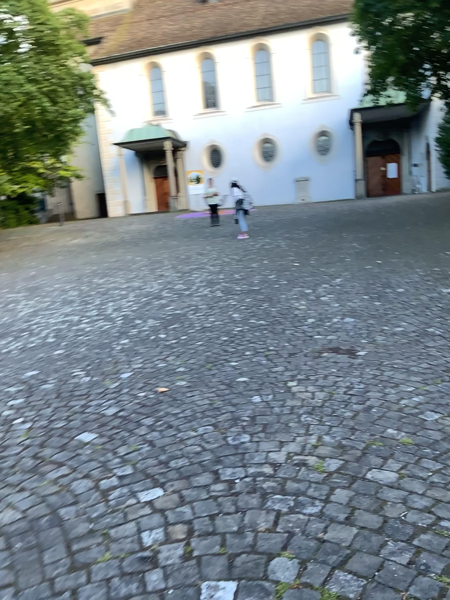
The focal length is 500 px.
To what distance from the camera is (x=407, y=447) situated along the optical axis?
7.07ft

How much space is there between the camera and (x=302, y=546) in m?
1.58

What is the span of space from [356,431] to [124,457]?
109cm

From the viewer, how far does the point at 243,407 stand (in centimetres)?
281

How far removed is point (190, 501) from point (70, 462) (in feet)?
2.39

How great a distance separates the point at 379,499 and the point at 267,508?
0.40m

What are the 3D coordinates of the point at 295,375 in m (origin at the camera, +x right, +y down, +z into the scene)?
(0.47, 0.54, 3.30)

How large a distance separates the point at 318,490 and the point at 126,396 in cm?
164

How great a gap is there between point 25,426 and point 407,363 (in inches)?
93.5

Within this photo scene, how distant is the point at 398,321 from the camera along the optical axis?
433 cm

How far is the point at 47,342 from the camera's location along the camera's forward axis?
4973 millimetres

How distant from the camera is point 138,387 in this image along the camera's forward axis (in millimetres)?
3371

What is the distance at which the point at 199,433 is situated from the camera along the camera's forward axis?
8.24ft

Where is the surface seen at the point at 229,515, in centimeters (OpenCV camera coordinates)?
(2, 79, 177)

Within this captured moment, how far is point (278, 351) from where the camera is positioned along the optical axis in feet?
12.8

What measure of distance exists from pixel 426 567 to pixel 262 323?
3.43 metres

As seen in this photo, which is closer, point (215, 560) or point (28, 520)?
point (215, 560)

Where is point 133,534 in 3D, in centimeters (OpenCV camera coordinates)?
(-31, 83, 172)

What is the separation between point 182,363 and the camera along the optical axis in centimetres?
382
